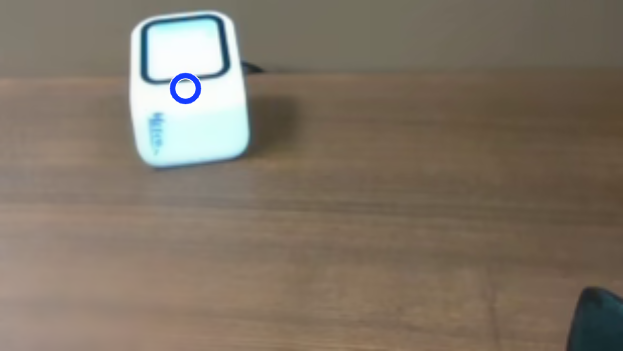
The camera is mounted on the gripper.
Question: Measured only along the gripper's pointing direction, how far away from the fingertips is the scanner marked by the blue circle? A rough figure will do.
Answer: 37 cm.

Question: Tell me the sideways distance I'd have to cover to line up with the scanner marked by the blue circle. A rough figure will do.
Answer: Left by 7 cm.

